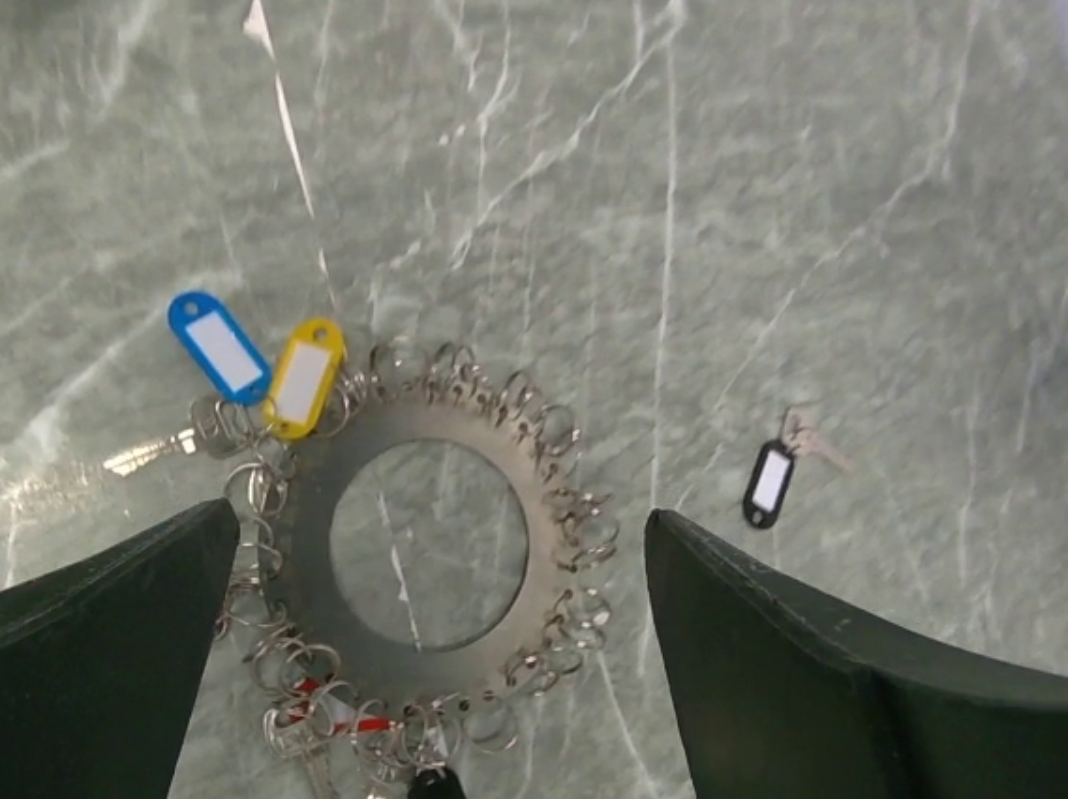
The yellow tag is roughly 2 cm across.
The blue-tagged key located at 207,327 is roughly 2 cm across.
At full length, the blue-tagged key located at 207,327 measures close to 5 cm.
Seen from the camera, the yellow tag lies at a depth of 29 cm.
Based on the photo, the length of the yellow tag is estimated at 5 cm.
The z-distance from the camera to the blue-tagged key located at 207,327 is 28 cm.
